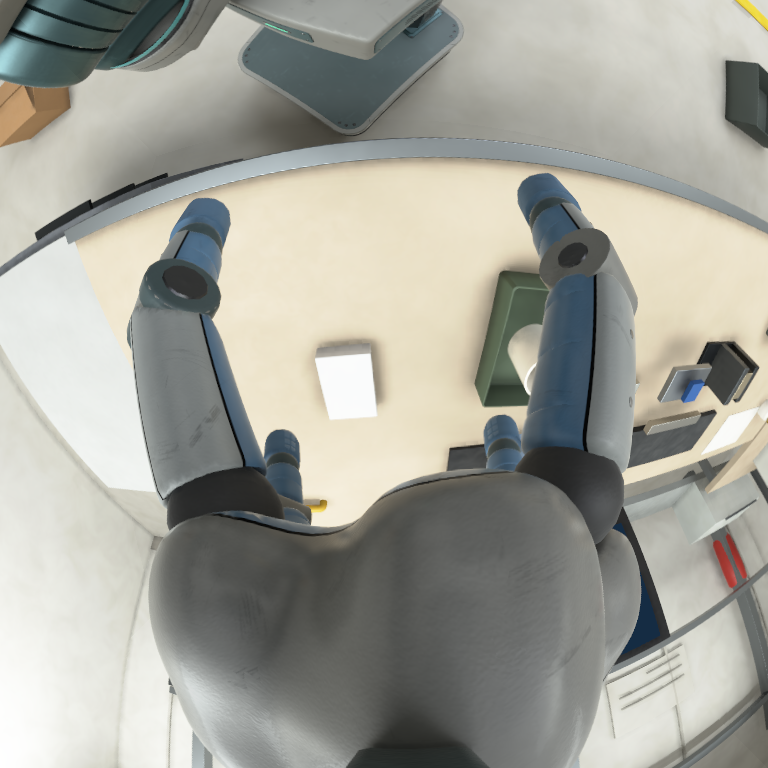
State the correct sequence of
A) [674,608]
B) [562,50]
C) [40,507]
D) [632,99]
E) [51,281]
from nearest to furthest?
[51,281] → [562,50] → [632,99] → [40,507] → [674,608]

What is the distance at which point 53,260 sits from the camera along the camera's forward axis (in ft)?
1.51

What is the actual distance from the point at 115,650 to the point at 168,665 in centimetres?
410.2

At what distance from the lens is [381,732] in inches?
0.78

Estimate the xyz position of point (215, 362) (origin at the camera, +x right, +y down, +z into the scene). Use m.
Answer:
(-0.034, -0.004, 0.062)

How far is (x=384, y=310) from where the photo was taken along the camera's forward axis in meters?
0.57

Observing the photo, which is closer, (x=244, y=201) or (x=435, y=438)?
(x=244, y=201)

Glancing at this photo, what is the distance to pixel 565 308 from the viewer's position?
6.2 centimetres

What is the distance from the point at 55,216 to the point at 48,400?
96.1 cm

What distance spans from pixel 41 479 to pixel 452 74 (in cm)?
365.6

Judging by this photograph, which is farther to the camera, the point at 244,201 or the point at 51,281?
the point at 51,281

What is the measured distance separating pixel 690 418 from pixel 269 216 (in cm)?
122.7

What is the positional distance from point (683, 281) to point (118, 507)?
14.063 ft

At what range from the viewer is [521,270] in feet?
1.73

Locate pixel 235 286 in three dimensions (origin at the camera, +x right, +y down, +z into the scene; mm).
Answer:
(-254, -167, 522)

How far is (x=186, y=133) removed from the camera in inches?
33.03

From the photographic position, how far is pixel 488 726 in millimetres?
18

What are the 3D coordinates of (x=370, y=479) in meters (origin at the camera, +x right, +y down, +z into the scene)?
(-0.037, 0.265, 0.909)

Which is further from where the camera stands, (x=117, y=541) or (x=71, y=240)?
(x=117, y=541)

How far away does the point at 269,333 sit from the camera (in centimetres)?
58.9

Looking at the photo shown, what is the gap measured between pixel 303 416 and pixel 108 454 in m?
0.84

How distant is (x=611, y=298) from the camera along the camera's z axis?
0.06m

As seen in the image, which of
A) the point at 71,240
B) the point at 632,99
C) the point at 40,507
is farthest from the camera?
the point at 40,507
